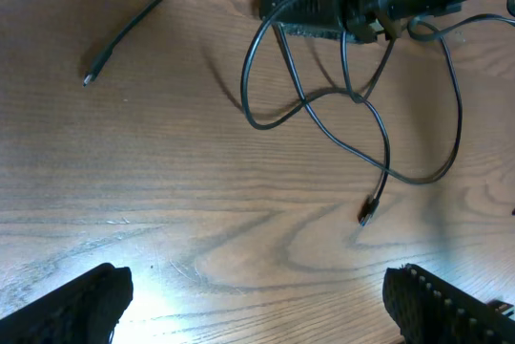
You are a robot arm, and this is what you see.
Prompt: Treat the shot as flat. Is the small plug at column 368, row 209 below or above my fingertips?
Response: above

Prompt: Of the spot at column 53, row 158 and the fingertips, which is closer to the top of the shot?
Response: the spot at column 53, row 158

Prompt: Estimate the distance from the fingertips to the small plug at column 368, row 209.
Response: 30 cm

